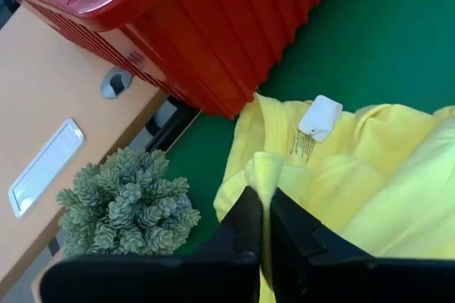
Which way along the image's horizontal axis does the yellow garment at (406, 208) need to go to meet the white tag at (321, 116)? Reply with left or right.

left

Determine whether the yellow garment at (406, 208) is down or up from the white tag in the image.

down

Imagine the robot picked up the white tag and placed it at the yellow garment at (406, 208). Would it have moved the object closer to the camera or farther from the camera?

closer

Does the white tag measure less than 20 millimeters in width? Return a boolean.

false

